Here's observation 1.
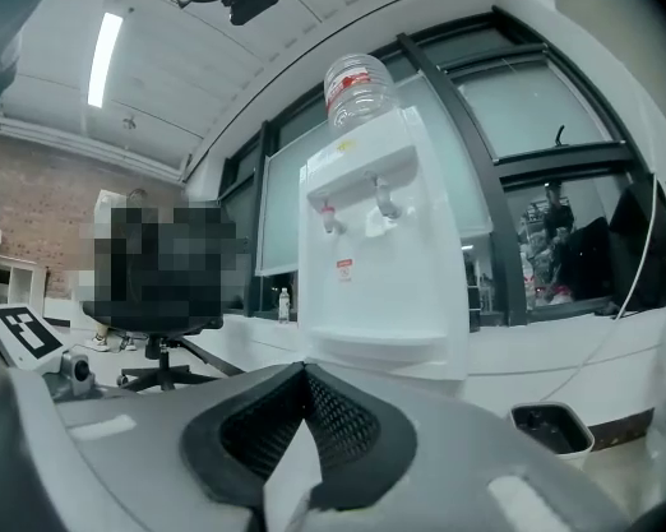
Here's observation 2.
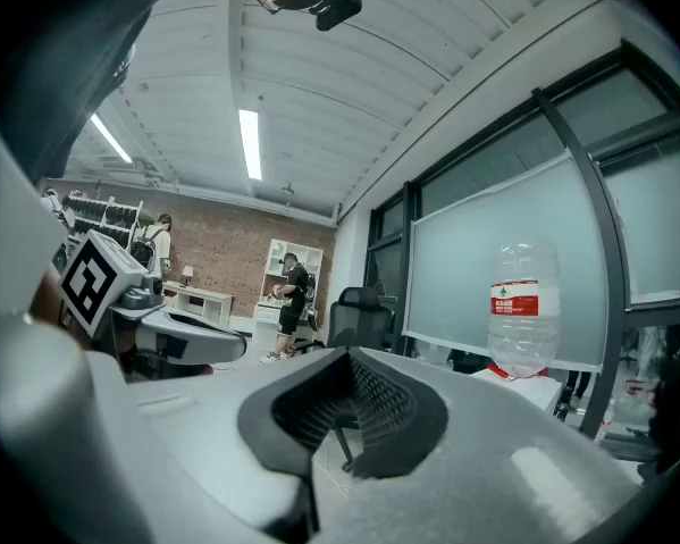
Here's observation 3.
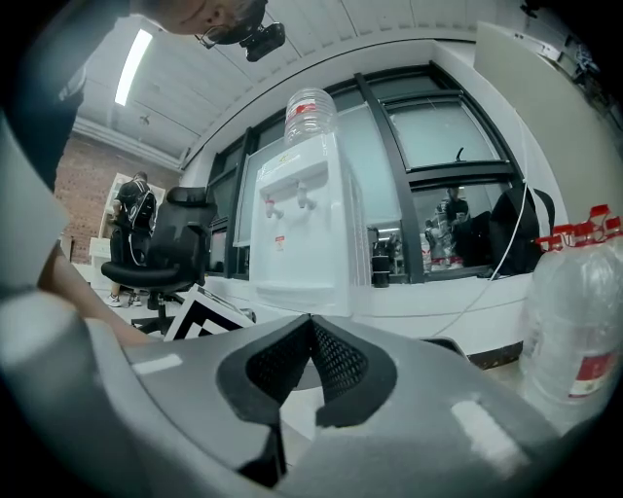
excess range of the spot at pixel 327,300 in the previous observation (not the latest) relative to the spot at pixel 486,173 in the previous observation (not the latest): 2.386 m.
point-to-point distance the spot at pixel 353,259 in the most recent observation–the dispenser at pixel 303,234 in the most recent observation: 0.136 m.
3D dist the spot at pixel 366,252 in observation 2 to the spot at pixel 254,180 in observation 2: 2.316 m.
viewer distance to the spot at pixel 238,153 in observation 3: 2.023 m.
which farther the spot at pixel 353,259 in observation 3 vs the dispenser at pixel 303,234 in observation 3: The dispenser at pixel 303,234 in observation 3.
